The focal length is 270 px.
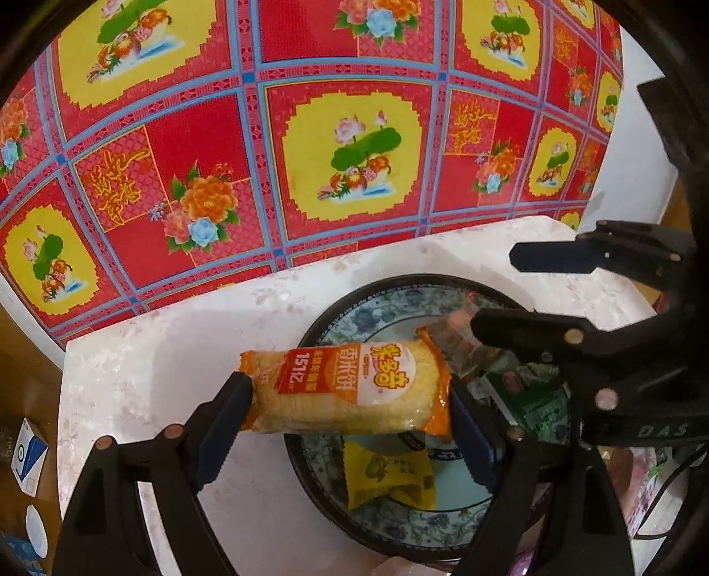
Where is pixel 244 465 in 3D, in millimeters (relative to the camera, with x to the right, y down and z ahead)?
(-53, 87, 119)

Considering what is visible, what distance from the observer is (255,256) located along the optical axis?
0.223 metres

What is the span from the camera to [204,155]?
0.147m

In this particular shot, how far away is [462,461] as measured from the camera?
11.4 centimetres

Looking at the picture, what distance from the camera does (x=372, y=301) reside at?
0.587 ft

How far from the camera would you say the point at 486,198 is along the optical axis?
26.4cm

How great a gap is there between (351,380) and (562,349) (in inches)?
3.15

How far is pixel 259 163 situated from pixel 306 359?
14.1 centimetres

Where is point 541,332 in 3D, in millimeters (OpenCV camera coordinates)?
(73, 11, 80)

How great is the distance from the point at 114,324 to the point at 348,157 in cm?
25.5

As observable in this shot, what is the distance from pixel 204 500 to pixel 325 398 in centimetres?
9.8

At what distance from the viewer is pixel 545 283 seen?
20.3 centimetres

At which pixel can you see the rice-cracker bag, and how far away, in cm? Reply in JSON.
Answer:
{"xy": [350, 390], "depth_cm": 9.7}

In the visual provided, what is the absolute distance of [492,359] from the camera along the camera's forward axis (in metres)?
0.137

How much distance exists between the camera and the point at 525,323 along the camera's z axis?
86 mm

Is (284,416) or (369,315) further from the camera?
(369,315)

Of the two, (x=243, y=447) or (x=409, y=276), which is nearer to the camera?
(x=243, y=447)

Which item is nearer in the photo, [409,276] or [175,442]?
[175,442]
